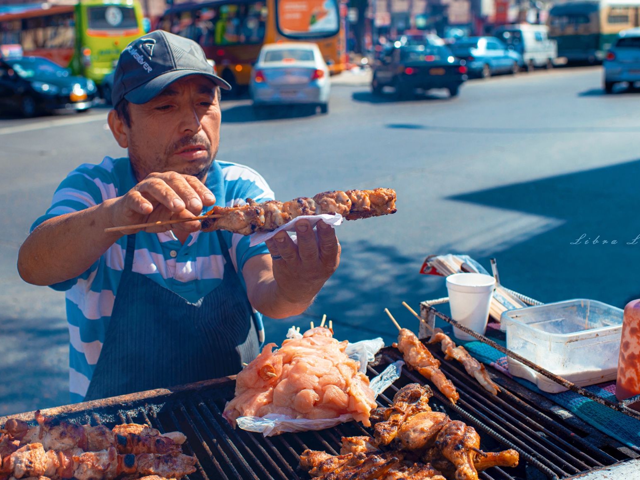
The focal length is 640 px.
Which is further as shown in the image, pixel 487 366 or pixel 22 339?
pixel 22 339

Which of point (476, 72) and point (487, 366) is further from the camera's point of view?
point (476, 72)

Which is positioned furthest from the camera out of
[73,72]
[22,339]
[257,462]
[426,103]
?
[73,72]

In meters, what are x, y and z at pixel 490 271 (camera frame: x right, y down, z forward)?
(1.53, 0.28, 5.92)

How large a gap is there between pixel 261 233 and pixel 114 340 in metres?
0.81

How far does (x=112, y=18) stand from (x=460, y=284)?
2251cm

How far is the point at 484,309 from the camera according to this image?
2986 millimetres

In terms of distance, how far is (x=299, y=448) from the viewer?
2189 mm

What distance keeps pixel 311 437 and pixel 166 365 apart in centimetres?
71

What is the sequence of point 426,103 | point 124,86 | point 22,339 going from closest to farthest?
point 124,86
point 22,339
point 426,103

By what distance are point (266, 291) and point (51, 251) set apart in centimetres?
81

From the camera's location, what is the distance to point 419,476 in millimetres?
1967

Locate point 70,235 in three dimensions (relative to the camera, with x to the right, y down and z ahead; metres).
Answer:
(-0.87, -0.02, 2.19)

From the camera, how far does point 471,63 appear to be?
1039 inches

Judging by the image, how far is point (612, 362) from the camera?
8.31 ft

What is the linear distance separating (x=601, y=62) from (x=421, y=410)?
116 ft

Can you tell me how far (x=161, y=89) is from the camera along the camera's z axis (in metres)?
2.35

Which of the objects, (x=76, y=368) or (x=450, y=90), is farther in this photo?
(x=450, y=90)

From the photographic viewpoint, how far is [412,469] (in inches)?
78.7

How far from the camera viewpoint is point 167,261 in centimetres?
256

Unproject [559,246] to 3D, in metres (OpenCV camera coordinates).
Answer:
(2.52, 0.07, 6.98)

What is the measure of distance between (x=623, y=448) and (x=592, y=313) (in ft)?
2.73

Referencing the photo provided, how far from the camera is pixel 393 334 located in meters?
5.25
